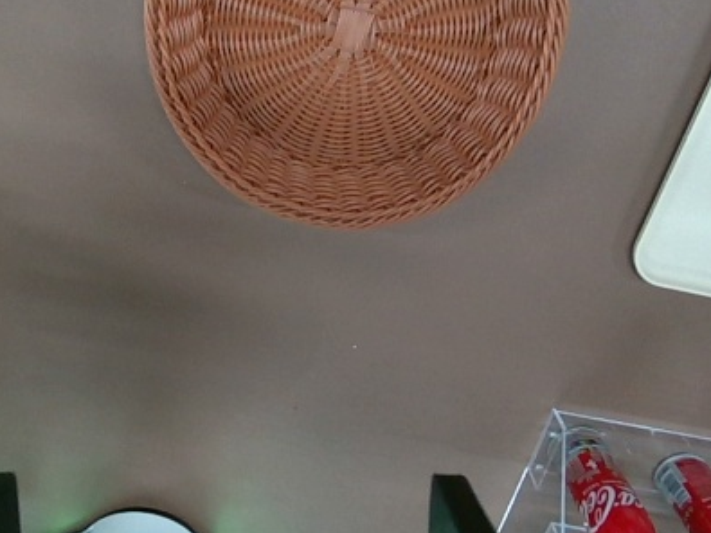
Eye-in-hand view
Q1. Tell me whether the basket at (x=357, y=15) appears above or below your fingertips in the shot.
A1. above

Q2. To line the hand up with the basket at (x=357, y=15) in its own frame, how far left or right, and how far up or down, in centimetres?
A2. 7.2 centimetres to the right, 17.6 centimetres up

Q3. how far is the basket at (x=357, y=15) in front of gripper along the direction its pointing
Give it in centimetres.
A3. 40.1 centimetres

